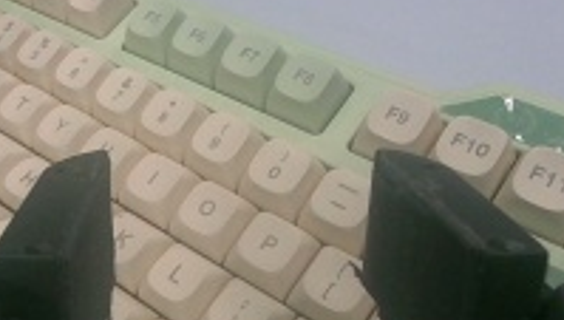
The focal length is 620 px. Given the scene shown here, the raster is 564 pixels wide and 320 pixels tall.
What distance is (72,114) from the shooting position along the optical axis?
0.181 meters

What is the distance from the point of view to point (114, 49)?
20.2 centimetres

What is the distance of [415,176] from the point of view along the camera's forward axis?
0.094 meters

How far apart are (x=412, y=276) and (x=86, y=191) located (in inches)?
1.92

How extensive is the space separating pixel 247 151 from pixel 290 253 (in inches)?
1.27

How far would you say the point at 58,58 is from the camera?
0.195 meters

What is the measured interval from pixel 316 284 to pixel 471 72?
0.115 metres

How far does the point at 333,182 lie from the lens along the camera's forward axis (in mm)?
156

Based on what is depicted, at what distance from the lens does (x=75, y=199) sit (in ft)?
0.285

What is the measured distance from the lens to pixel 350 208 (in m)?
0.152

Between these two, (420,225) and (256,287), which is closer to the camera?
(420,225)

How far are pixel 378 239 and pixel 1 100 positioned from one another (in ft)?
0.472

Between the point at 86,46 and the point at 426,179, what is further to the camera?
the point at 86,46

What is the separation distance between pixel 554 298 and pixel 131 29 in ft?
0.510

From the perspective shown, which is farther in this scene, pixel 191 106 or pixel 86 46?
pixel 86 46

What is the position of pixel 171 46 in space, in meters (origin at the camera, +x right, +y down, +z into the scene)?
(-0.034, -0.035, 0.190)

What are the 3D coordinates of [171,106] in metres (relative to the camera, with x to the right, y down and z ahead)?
(-0.032, -0.015, 0.176)

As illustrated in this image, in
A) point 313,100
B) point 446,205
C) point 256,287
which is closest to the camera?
point 446,205

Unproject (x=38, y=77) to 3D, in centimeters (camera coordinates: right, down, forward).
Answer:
(-7.9, -2.7, 19.4)

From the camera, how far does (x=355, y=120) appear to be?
175 mm

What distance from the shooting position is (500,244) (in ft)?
0.251

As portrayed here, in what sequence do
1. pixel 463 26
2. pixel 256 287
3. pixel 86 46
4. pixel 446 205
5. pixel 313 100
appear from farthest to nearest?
pixel 463 26, pixel 86 46, pixel 313 100, pixel 256 287, pixel 446 205

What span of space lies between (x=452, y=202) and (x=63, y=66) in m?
0.143
